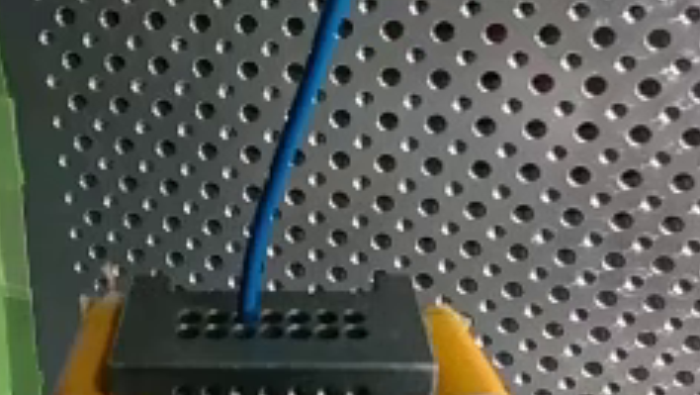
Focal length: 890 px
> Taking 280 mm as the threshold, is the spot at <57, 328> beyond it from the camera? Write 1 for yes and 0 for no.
1
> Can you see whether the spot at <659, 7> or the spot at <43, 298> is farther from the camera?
Farther: the spot at <43, 298>
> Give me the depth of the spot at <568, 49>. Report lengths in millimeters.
Approximately 362 mm.
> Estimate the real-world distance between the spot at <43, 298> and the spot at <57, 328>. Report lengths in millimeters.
roughly 19 mm
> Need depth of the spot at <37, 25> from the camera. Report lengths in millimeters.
379 mm, roughly.
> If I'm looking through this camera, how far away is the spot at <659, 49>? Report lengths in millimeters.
Close to 360 mm.
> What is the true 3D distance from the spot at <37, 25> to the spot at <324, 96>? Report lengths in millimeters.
Best guess: 129 mm.
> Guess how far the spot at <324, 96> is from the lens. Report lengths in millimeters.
The depth is 388 mm.
